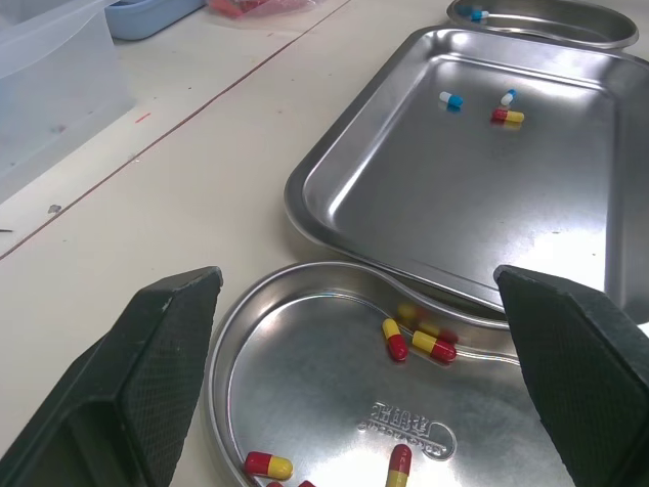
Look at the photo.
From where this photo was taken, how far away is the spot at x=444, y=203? 254 millimeters.
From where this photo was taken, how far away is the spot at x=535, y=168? 275 millimeters.
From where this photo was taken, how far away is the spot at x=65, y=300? 209 millimeters.
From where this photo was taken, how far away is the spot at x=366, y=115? 290 millimeters.
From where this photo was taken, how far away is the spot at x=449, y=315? 180 millimeters.
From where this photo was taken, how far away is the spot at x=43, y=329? 198 millimeters.
